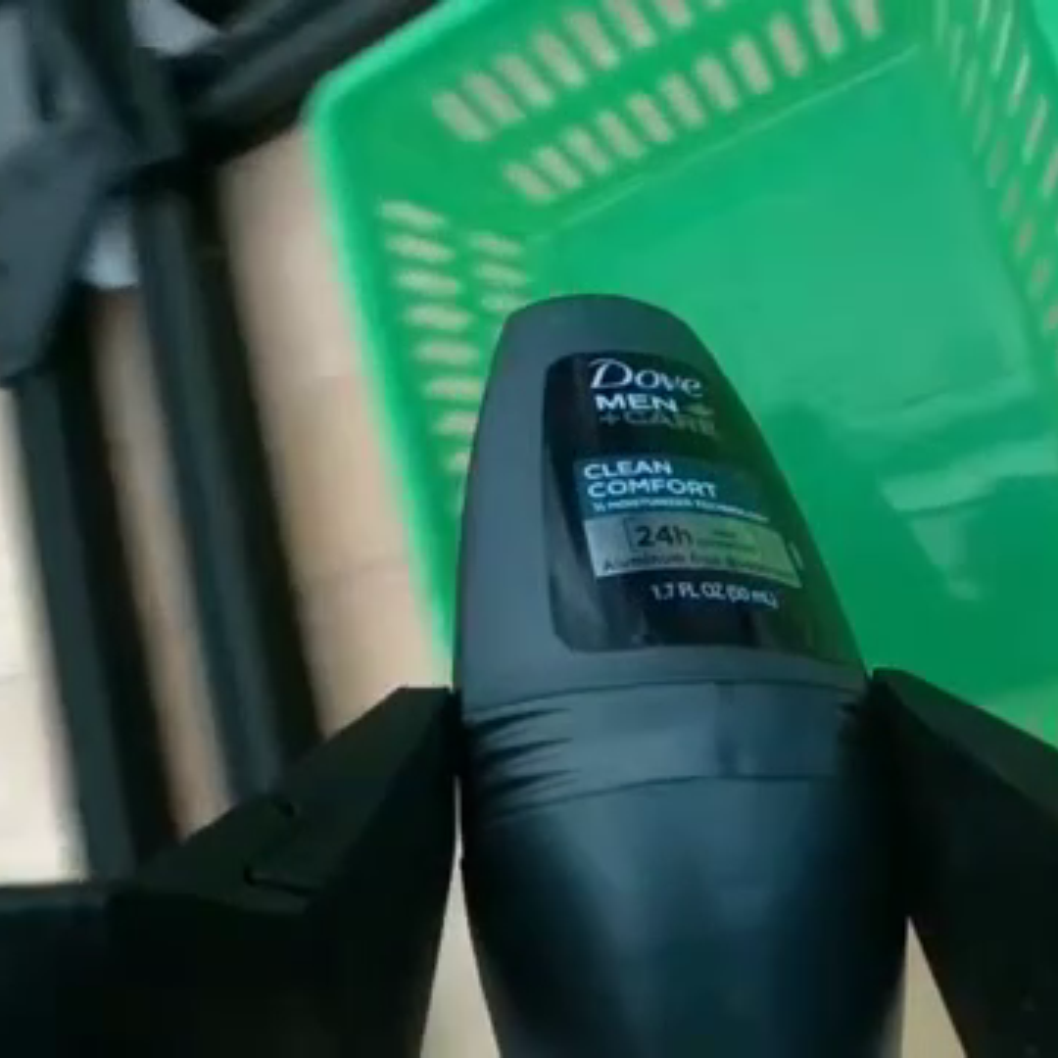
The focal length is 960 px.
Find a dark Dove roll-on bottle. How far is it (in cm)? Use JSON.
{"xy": [674, 821], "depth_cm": 8.2}
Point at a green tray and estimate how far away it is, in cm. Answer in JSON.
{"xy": [824, 171], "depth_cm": 17.8}
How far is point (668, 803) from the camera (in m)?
0.082
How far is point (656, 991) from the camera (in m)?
0.077
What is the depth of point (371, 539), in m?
0.226
